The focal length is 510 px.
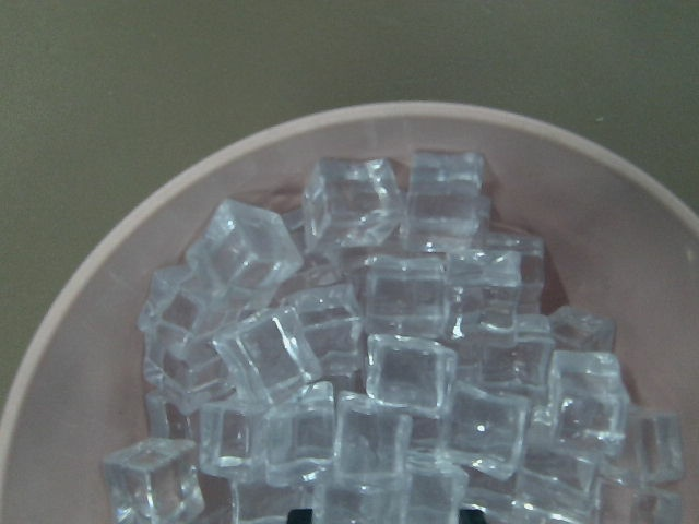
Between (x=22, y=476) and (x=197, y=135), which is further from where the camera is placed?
(x=197, y=135)

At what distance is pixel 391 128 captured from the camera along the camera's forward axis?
127 millimetres

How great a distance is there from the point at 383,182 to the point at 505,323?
5.8 cm

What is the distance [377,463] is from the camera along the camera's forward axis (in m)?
0.151

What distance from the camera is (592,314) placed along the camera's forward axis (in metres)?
0.177

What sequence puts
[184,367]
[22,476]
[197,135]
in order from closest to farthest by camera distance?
[22,476], [184,367], [197,135]

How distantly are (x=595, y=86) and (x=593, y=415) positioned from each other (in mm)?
149

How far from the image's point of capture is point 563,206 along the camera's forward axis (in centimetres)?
15.0

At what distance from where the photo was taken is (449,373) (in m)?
0.156

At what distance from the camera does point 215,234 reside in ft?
0.458

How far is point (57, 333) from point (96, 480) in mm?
57

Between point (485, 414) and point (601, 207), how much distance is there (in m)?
0.070

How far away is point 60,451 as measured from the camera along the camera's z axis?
0.133 m

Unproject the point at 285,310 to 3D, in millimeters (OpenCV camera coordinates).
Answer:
(-20, 14, 159)

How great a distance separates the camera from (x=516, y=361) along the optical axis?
16.1 cm

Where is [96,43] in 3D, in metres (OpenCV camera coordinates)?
(-0.108, -0.095, 0.216)

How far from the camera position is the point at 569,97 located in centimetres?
22.5

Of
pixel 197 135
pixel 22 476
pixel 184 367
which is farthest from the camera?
pixel 197 135

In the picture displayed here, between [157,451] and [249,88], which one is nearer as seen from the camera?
[157,451]

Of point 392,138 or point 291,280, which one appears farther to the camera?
point 291,280

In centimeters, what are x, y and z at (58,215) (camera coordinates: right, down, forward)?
(-12.3, -2.1, 21.4)

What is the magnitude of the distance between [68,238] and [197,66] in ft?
0.300

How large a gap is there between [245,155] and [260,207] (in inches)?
1.07
